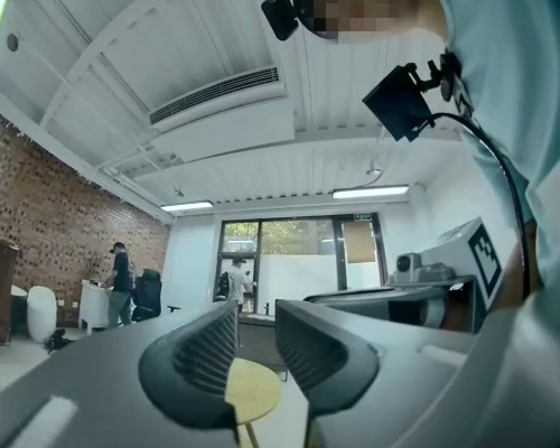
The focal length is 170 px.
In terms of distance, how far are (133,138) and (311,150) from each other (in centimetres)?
262.2

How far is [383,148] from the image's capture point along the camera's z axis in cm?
213.8

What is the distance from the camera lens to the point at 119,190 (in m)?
2.423

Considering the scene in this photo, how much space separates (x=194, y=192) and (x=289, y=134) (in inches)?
99.41

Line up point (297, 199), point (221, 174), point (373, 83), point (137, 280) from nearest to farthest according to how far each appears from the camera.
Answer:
point (373, 83), point (137, 280), point (221, 174), point (297, 199)

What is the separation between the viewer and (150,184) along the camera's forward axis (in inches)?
112.52

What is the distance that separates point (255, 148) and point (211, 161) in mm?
692

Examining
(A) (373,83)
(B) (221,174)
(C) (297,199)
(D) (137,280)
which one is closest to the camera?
(A) (373,83)

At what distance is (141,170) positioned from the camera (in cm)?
238.3

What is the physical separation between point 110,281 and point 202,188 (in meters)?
2.363

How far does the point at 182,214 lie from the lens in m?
3.915

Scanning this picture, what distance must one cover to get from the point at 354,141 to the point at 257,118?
1186 mm

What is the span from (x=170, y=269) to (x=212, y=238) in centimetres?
133.7

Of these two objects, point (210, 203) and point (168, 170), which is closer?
point (168, 170)

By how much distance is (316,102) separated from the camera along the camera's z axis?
5.173 ft

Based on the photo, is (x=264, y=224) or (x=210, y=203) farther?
(x=264, y=224)

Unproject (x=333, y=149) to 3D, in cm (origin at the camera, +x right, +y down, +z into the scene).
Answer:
(76.5, -104.8, 224.3)

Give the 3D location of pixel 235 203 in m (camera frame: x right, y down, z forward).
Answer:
(-0.991, -0.468, 3.687)

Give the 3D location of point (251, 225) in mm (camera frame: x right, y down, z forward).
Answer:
(-665, 40, 3898)

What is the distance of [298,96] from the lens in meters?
1.524

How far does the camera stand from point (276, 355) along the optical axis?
5.796ft

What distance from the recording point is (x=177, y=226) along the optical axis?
3935 millimetres

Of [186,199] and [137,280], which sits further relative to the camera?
[186,199]
